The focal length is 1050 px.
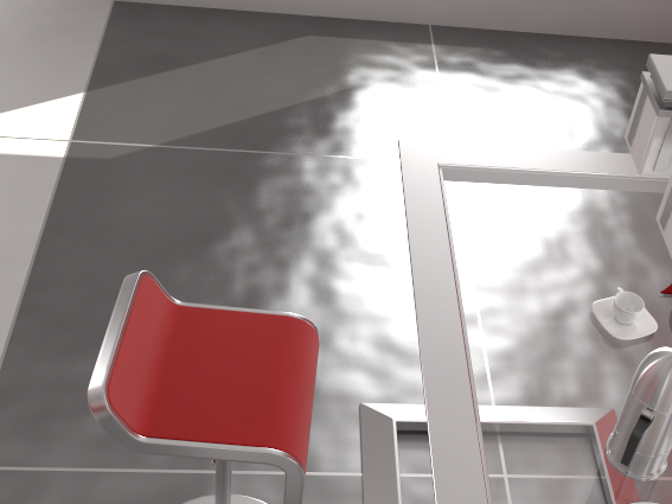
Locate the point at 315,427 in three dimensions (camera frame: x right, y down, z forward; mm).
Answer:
(-57, 516, 3163)

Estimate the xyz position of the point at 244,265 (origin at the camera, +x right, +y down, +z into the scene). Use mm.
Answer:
(-311, 43, 3657)

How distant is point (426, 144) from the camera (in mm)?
2565

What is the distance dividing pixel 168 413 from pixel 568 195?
3.39 ft

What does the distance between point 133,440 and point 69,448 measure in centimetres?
96

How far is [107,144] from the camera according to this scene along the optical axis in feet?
13.4

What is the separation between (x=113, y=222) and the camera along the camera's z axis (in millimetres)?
3767

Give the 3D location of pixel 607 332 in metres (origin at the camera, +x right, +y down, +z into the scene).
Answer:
(0.55, 0.16, 2.13)

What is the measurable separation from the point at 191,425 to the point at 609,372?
0.85 m

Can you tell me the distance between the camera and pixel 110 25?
187 inches

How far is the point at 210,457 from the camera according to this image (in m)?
2.19

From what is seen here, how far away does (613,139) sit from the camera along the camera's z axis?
441 centimetres

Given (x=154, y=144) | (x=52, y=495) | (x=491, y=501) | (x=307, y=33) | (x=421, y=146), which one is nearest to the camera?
(x=491, y=501)

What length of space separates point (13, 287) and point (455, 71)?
2.20 metres

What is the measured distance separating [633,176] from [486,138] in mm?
1829

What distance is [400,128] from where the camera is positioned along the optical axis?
4.34m

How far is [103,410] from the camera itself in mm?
2119

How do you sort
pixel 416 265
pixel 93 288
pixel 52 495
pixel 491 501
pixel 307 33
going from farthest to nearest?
1. pixel 307 33
2. pixel 93 288
3. pixel 52 495
4. pixel 416 265
5. pixel 491 501

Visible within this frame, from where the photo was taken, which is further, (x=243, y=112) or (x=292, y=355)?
(x=243, y=112)

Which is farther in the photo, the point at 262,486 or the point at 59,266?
the point at 59,266

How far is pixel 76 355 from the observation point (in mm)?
3303

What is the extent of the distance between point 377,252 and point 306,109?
2.97 ft
